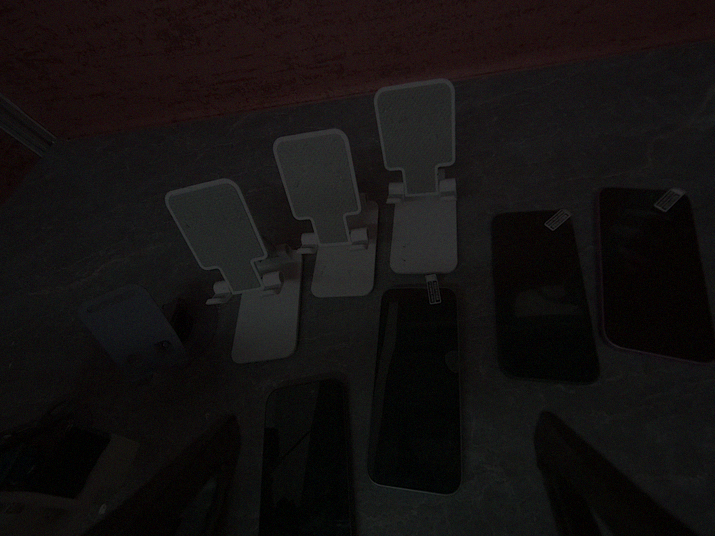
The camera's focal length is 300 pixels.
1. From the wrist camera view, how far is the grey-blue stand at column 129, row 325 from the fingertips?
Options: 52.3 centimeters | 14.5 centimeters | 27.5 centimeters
27.5 centimeters
